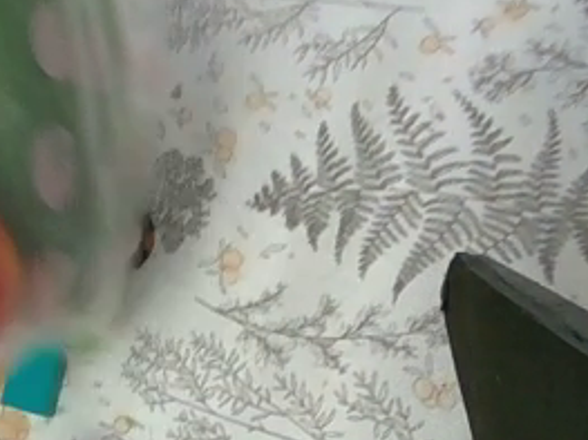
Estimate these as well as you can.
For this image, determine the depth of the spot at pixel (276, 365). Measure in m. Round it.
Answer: Roughly 0.45 m
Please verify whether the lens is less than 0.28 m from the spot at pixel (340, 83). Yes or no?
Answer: No
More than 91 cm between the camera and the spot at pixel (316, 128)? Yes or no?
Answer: No
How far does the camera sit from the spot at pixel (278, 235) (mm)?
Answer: Roughly 465 mm
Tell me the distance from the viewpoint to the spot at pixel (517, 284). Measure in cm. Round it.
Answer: Roughly 13 cm
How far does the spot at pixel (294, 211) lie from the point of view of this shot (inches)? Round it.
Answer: Roughly 18 in
